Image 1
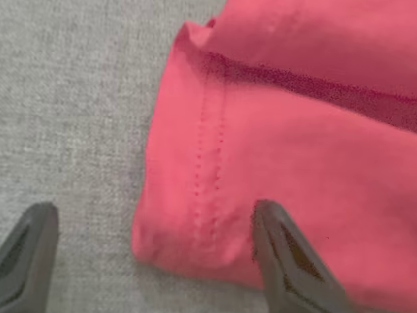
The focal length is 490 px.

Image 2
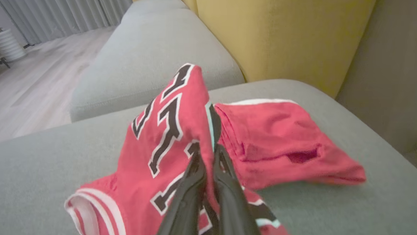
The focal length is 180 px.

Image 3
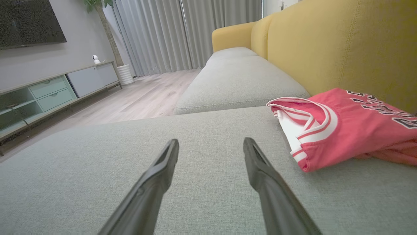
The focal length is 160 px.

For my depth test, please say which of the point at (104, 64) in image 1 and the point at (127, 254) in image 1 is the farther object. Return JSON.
{"estimate": "point at (104, 64) in image 1"}
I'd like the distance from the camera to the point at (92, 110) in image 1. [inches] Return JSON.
{"estimate_in": 5.0}
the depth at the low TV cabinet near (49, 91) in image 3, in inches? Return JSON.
{"estimate_in": 69.2}
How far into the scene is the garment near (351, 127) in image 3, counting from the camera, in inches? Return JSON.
{"estimate_in": 8.2}
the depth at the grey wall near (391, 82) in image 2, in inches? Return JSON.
{"estimate_in": 18.6}
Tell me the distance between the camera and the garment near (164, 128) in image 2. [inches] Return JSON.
{"estimate_in": 4.2}
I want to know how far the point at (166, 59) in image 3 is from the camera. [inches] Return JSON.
{"estimate_in": 144.7}
